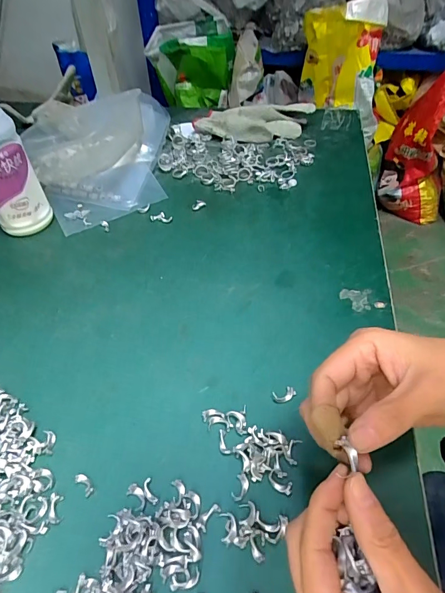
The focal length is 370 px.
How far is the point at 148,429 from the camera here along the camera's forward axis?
0.313 meters

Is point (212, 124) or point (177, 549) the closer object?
point (177, 549)

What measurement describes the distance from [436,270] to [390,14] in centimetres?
92.3

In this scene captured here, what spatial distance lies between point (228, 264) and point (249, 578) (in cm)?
29.7

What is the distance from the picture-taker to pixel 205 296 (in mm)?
410

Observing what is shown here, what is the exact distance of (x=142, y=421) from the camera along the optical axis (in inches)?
12.51

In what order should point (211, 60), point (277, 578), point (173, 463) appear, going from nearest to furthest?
1. point (277, 578)
2. point (173, 463)
3. point (211, 60)

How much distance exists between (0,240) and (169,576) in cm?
43.2

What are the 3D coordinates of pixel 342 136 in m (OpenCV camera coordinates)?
(0.206, -0.276, 0.640)

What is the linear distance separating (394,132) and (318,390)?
169.6 cm

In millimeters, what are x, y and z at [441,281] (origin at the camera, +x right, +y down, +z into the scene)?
(833, -56, 1419)

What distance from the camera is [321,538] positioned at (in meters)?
0.170

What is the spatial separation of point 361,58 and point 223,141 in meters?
0.980

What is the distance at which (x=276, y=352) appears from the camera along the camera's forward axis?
1.176ft

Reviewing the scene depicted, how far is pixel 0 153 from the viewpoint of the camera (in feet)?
1.338

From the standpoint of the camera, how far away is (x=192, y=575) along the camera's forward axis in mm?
244

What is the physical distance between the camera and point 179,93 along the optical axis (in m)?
1.504

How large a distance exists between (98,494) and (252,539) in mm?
118

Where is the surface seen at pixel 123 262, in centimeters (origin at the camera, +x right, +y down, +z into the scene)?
(-12.0, -4.1, 45.0)

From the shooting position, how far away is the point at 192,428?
12.25 inches

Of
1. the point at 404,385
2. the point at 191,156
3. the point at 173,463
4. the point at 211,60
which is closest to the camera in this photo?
the point at 404,385

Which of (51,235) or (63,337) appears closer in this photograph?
(63,337)

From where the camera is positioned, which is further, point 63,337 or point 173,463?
point 63,337
